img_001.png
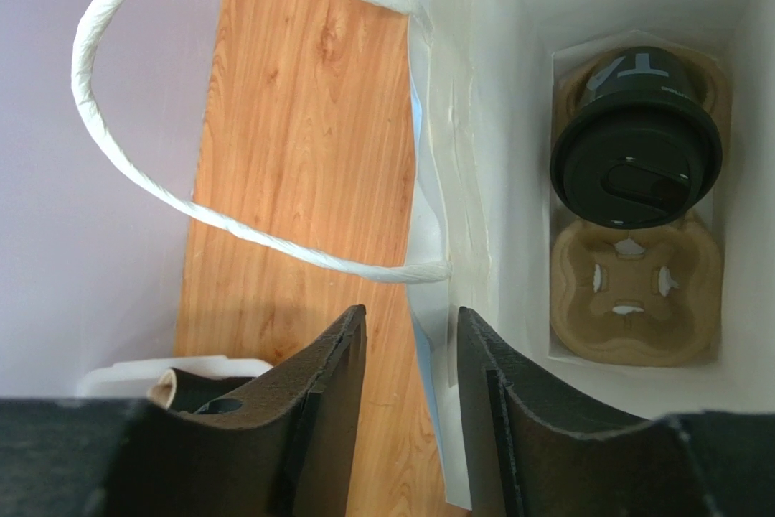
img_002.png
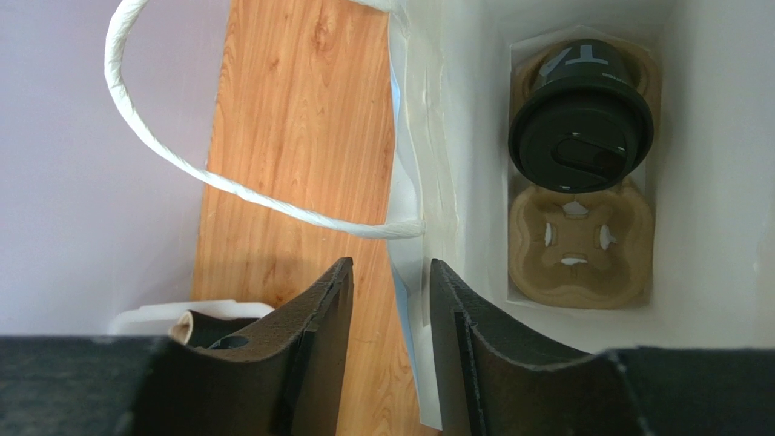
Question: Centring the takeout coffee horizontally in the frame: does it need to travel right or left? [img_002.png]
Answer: left

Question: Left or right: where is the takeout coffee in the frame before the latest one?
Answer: right

